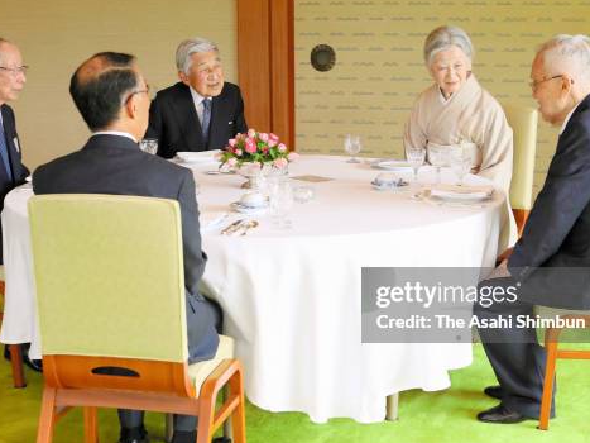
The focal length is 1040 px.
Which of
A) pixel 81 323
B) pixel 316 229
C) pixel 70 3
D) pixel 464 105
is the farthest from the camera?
pixel 70 3

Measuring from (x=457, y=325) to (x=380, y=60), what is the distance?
3410 mm

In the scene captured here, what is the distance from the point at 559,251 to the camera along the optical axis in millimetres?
3533

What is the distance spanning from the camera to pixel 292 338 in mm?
3223

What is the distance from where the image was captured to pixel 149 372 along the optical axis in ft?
9.09

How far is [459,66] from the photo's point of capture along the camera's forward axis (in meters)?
4.70

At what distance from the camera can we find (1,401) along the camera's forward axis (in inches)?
156

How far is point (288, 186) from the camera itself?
11.4 feet

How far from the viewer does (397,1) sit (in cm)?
653

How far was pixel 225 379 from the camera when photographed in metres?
2.94

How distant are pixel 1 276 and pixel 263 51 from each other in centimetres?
304

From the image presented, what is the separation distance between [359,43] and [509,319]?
11.1ft

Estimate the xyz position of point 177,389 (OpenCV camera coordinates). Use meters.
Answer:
(-0.32, 0.45, 2.78)

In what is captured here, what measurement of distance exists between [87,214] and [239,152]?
142cm

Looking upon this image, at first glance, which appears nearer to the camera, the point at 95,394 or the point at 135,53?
the point at 95,394

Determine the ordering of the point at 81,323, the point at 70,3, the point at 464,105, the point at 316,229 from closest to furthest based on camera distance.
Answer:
the point at 81,323 < the point at 316,229 < the point at 464,105 < the point at 70,3

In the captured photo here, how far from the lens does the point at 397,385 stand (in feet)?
11.0

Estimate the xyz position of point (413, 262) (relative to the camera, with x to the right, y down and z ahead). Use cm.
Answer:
(38, 13, 329)

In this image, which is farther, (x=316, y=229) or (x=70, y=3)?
(x=70, y=3)

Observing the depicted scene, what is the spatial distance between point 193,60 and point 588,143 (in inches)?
90.4

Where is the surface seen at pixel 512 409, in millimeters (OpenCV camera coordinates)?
(771, 665, 3678)

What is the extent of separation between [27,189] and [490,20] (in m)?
3.50

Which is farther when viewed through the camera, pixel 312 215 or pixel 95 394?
pixel 312 215
